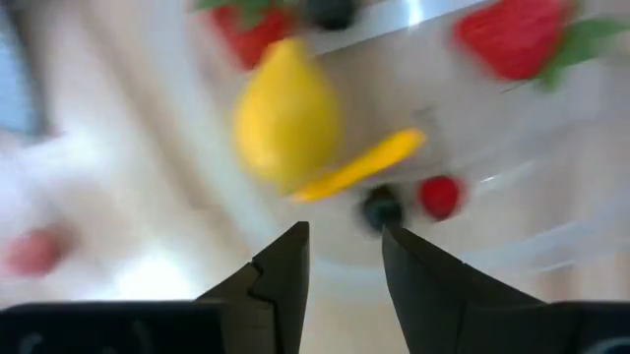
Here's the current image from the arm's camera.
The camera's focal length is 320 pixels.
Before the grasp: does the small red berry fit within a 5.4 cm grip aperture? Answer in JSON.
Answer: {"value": true}
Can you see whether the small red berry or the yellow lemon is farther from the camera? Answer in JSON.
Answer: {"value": "small red berry"}
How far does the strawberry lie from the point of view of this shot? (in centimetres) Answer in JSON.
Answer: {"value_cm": 13.5}
